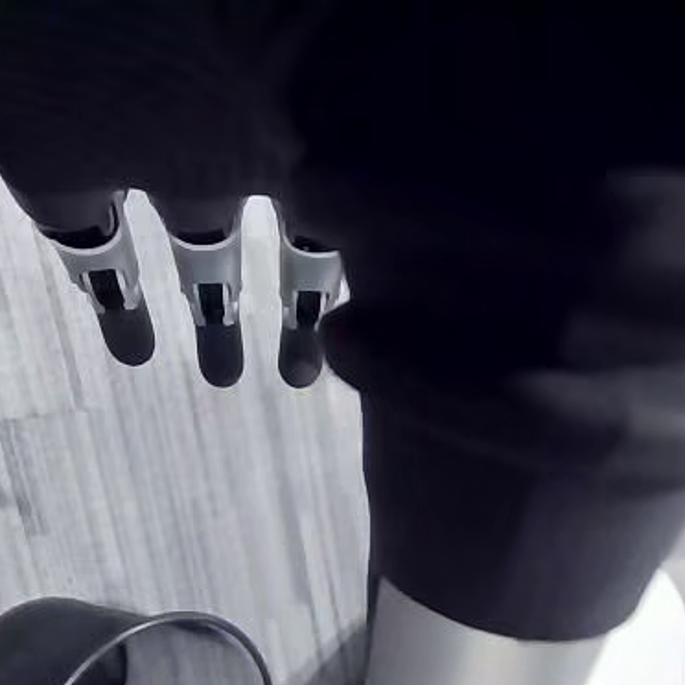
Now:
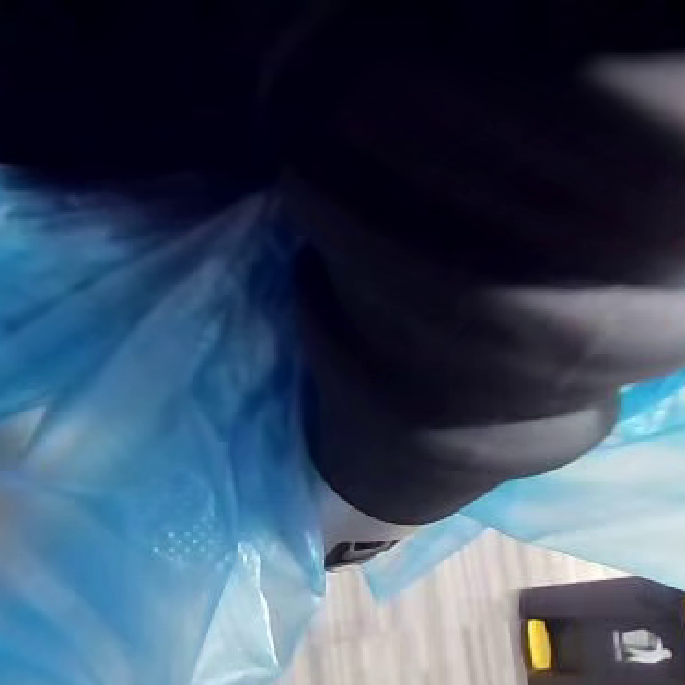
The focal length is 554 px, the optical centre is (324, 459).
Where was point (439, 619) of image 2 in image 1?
hidden
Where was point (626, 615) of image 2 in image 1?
hidden
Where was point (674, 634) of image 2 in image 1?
out of view
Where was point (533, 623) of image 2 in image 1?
hidden
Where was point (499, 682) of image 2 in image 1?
hidden
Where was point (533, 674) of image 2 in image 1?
hidden
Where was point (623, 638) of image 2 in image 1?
hidden
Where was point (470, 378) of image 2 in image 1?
on the gripper
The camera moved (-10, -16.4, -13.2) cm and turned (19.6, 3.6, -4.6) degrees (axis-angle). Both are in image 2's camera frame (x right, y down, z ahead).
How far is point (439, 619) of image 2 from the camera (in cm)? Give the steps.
Same point in image 1: hidden, so can't triangulate
Estimated depth ≈ 114.9 cm
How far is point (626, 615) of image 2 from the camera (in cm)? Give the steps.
Same point in image 1: hidden, so can't triangulate
Estimated depth ≈ 130.6 cm
